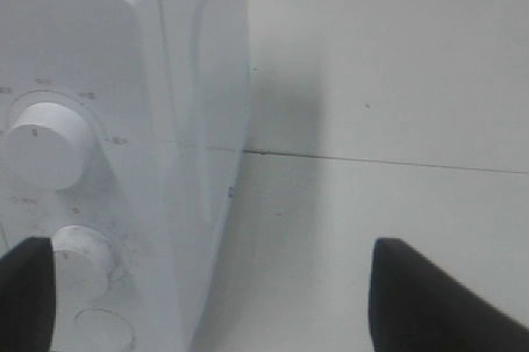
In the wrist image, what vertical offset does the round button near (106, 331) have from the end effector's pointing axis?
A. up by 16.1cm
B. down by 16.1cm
B. down by 16.1cm
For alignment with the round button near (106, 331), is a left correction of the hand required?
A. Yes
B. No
A. Yes
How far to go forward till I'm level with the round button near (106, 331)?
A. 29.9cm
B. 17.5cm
B. 17.5cm
